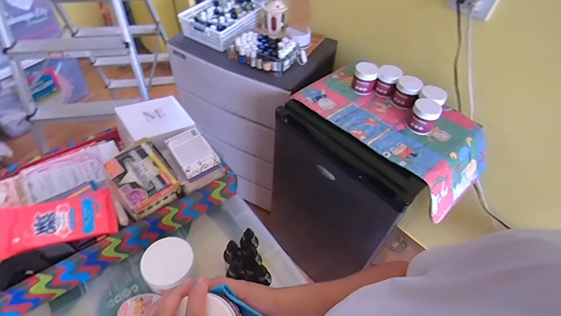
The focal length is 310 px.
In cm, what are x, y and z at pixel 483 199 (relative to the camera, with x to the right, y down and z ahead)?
(67.1, 13.7, 101.1)

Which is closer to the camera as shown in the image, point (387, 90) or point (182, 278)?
point (182, 278)

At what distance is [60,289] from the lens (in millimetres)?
555

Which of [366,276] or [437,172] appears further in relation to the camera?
[437,172]

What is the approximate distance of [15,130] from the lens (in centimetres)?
183.9

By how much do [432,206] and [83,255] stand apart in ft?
2.601

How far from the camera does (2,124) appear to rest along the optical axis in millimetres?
1781

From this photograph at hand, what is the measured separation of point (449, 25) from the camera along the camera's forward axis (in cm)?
89.9

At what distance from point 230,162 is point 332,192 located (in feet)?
1.645

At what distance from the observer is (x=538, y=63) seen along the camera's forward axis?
870 millimetres

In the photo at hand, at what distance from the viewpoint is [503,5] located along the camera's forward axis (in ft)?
2.349

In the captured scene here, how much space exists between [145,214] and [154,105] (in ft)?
0.933

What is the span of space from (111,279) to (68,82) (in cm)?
199.8

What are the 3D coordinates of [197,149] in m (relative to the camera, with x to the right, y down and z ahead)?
(-0.178, -0.017, 0.653)

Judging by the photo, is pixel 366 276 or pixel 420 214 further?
pixel 420 214

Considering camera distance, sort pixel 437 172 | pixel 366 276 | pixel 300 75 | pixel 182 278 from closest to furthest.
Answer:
1. pixel 366 276
2. pixel 182 278
3. pixel 437 172
4. pixel 300 75

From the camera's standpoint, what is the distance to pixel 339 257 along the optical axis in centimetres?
153.4

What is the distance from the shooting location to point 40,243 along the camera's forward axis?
1.749 ft

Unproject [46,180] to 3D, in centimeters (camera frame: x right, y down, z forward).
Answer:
(-49.8, 4.8, 65.1)

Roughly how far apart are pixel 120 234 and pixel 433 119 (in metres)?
0.804

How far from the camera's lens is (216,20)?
46.54 inches

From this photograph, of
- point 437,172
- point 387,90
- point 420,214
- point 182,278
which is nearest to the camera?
point 182,278

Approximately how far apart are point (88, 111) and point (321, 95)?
94.4 centimetres
